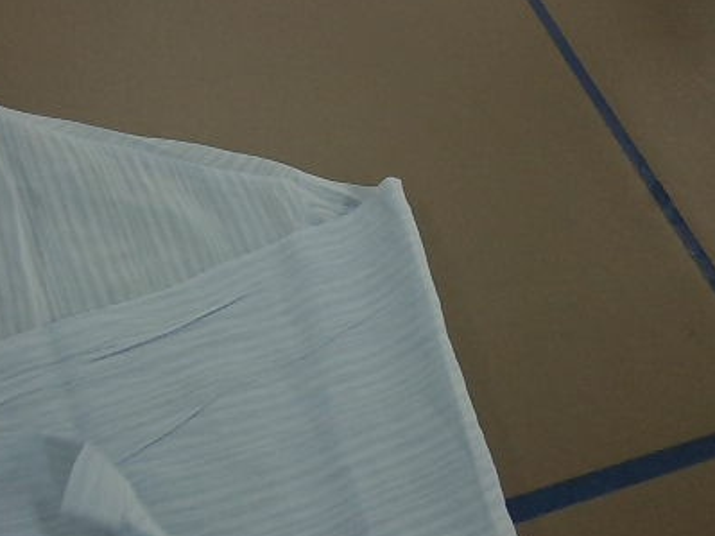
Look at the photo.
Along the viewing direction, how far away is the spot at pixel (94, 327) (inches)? 12.3 in
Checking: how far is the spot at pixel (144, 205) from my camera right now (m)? 0.351 m
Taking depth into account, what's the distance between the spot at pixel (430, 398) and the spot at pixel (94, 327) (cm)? 13.7 cm
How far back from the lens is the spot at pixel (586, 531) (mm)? 333 mm
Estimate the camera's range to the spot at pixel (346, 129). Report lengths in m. 0.414 m
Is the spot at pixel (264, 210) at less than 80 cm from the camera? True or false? True
